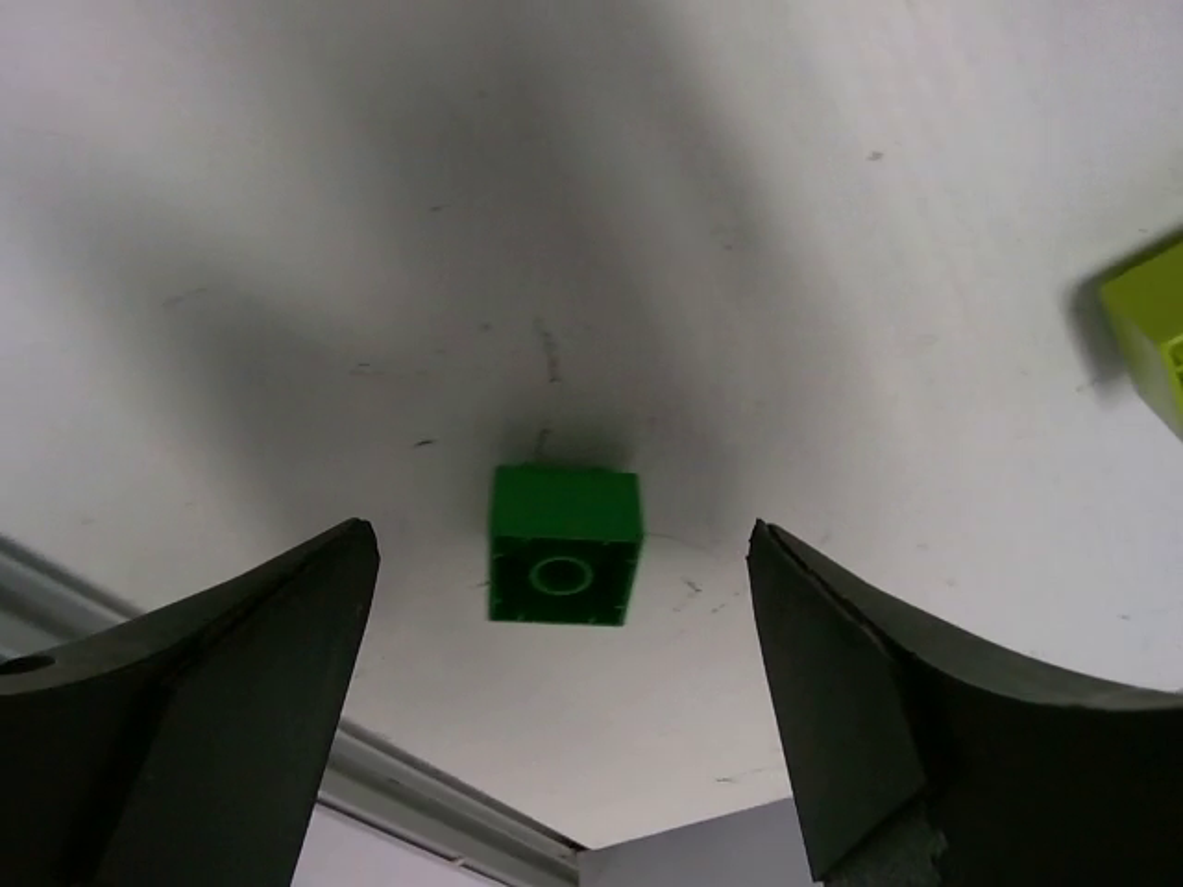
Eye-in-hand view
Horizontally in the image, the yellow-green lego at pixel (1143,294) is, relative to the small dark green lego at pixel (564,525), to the right.
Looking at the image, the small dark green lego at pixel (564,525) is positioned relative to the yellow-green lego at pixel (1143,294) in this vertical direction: down.
